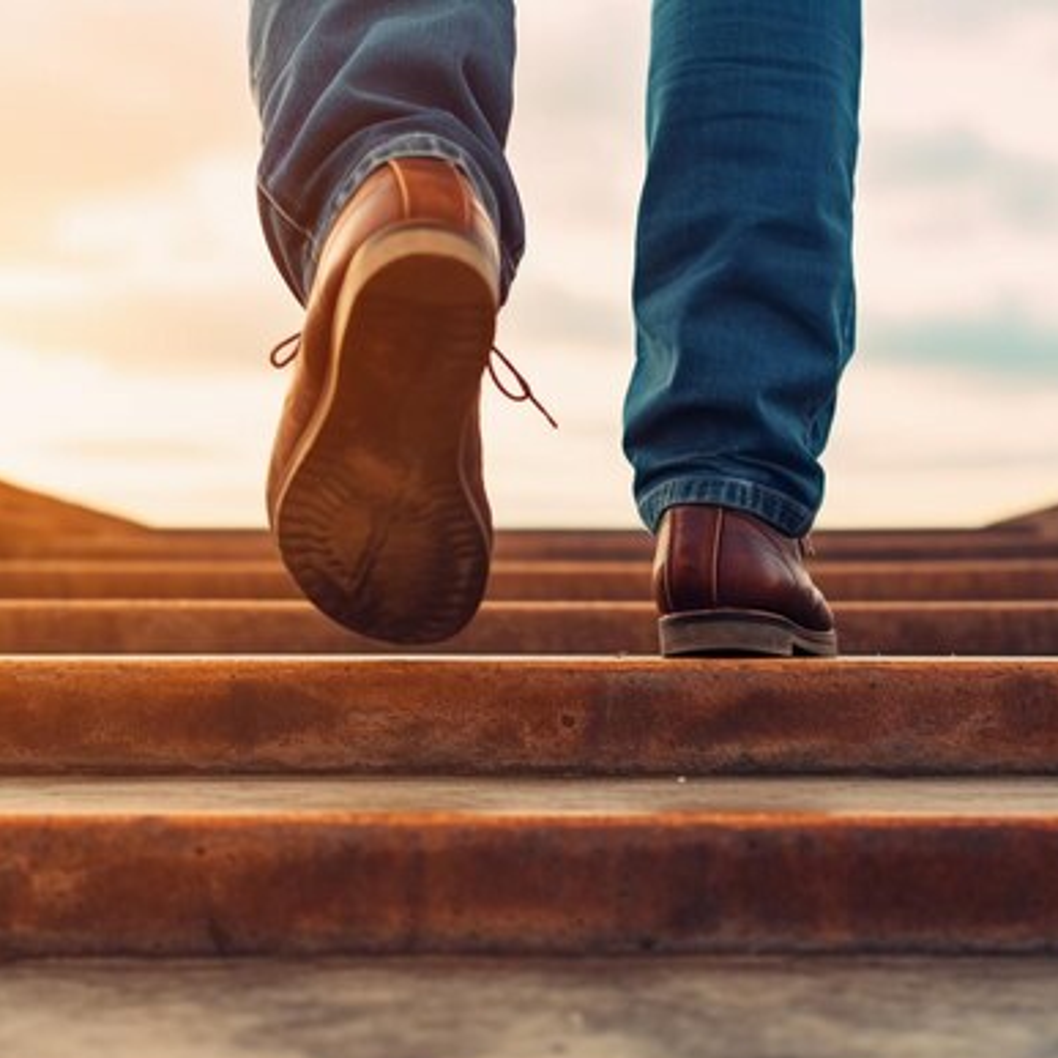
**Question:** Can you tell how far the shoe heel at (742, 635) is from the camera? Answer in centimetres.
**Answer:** 142.6 centimetres.

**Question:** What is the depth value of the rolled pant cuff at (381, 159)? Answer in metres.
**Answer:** 1.291 metres.

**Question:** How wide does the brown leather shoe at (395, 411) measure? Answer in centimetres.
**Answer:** 9.1 centimetres.

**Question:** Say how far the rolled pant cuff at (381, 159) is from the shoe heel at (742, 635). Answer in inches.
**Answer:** 12.6 inches.

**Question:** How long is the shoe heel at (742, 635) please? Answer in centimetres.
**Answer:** 9.4 centimetres.

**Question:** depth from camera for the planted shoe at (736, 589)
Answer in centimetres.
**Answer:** 141.2 centimetres.

